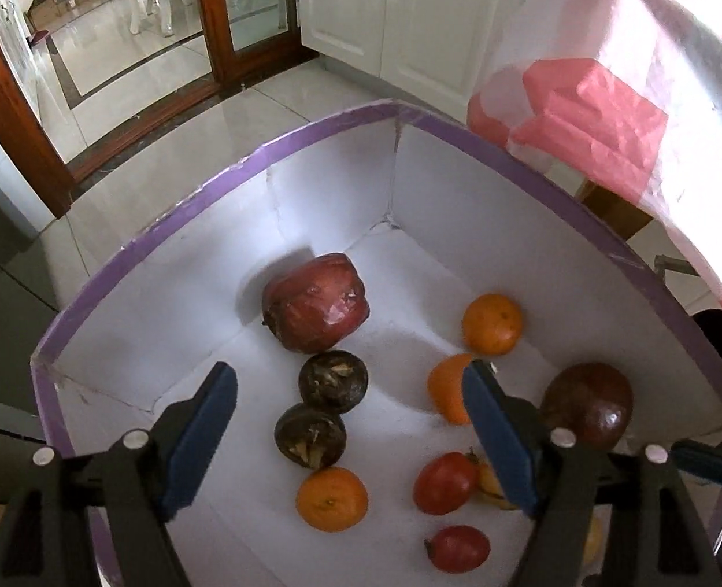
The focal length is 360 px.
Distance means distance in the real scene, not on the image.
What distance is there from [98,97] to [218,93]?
27.67 inches

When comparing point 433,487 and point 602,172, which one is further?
point 433,487

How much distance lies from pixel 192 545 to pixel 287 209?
0.652ft

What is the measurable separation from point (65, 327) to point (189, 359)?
0.329ft

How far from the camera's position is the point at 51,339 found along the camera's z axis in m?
0.107

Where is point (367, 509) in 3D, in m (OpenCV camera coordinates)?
(0.004, 0.121, 0.172)

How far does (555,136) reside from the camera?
82mm

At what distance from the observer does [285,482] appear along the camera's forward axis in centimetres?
19.0

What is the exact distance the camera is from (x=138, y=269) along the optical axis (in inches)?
5.46

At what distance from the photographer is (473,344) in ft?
0.725

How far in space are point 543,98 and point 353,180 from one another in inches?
5.77

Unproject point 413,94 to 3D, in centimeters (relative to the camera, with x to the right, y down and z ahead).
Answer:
(15.9, -58.2, 92.0)

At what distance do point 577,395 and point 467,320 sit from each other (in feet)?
0.285

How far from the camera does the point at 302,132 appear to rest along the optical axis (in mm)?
164

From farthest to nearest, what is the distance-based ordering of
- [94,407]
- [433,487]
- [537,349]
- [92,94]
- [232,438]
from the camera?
[92,94], [537,349], [232,438], [433,487], [94,407]

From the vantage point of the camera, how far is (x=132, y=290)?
141 millimetres

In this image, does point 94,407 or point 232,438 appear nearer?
point 94,407

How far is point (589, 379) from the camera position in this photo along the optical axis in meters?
0.172

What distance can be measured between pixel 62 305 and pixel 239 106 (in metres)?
0.863

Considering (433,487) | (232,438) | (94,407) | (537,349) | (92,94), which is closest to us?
(94,407)

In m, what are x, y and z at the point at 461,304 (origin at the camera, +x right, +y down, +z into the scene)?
(0.072, 0.008, 0.247)

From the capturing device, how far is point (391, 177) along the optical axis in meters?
0.234

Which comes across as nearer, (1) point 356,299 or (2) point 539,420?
(2) point 539,420
